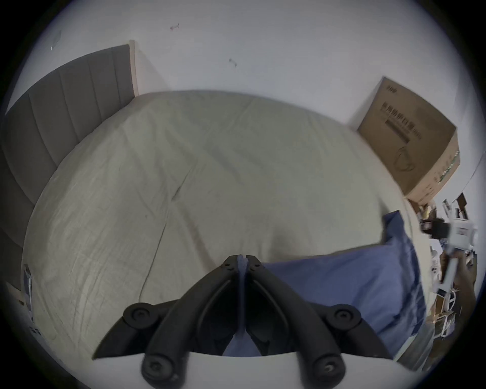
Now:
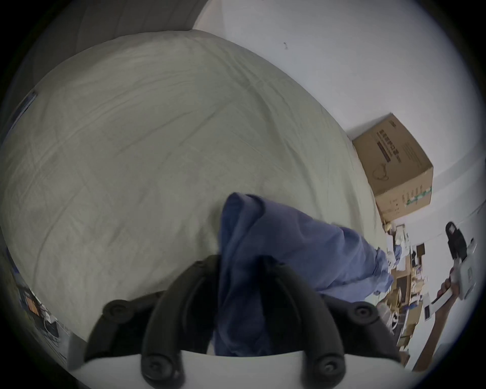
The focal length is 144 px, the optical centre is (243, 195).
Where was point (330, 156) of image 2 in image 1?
[329, 231]
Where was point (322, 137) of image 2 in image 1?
[313, 197]
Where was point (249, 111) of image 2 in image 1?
[163, 278]
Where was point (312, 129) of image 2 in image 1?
[291, 199]
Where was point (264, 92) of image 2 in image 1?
[195, 191]
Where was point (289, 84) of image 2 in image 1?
[252, 116]
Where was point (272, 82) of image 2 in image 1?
[219, 139]
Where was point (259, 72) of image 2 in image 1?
[199, 133]
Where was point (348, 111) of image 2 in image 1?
[339, 101]
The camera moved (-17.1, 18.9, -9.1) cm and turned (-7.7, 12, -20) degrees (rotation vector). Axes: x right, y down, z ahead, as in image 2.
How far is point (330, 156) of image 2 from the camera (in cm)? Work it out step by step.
Match in image 1: (329, 231)
Lens distortion: too large to triangulate
Estimated depth ≈ 36.0 cm
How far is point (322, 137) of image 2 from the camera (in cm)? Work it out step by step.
Match in image 1: (313, 197)
Lens distortion: too large to triangulate
Estimated depth ≈ 39.4 cm
